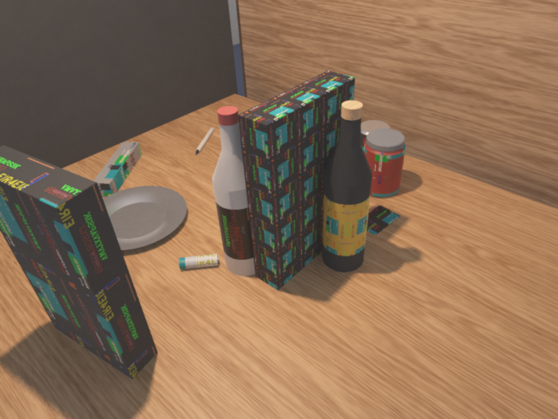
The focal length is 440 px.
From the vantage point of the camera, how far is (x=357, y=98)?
1.189 metres

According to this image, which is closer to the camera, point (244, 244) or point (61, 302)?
point (61, 302)

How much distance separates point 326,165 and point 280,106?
151mm

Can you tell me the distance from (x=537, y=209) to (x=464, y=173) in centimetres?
21.3

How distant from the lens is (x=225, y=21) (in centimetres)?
130.1

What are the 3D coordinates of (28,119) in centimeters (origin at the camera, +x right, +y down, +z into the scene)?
(-57.7, -20.8, 100.3)

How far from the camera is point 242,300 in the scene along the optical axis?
0.736m

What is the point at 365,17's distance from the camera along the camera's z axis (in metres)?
1.057

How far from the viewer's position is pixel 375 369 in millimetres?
623

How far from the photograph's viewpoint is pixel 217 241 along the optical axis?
857mm

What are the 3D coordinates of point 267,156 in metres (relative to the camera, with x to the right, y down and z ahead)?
(-0.016, -0.071, 0.590)

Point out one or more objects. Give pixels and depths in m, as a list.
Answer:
- jar (385, 160): 0.887 m
- box (290, 172): 0.641 m

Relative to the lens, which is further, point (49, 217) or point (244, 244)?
point (244, 244)

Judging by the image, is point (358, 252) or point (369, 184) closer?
point (369, 184)

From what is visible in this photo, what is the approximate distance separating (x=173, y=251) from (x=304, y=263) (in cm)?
25.7

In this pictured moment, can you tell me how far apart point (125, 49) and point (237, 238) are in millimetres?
675

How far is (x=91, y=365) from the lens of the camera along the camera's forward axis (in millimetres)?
649

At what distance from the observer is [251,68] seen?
142.6 centimetres
